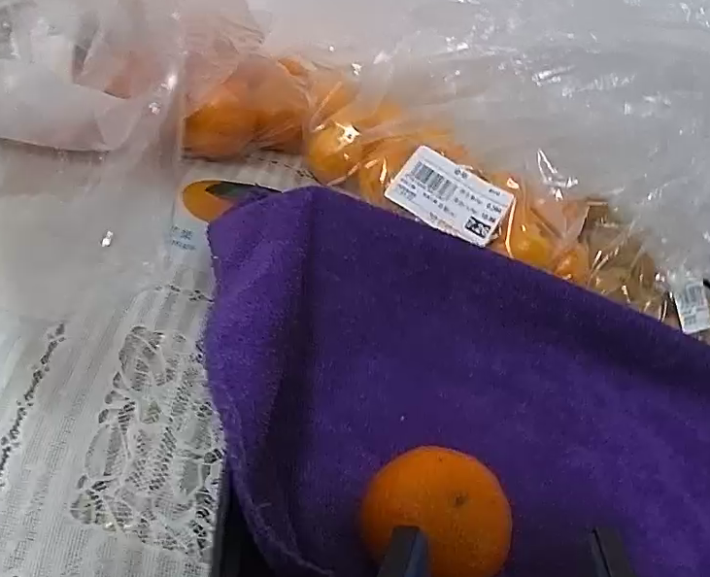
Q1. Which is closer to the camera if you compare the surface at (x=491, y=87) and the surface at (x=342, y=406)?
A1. The surface at (x=342, y=406)

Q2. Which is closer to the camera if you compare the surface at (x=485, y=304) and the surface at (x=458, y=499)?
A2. The surface at (x=458, y=499)

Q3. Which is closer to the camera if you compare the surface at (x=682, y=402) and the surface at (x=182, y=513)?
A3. The surface at (x=182, y=513)

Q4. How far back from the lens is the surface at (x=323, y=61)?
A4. 32.9 cm

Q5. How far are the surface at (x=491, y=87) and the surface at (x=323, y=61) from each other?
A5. 9.8 cm

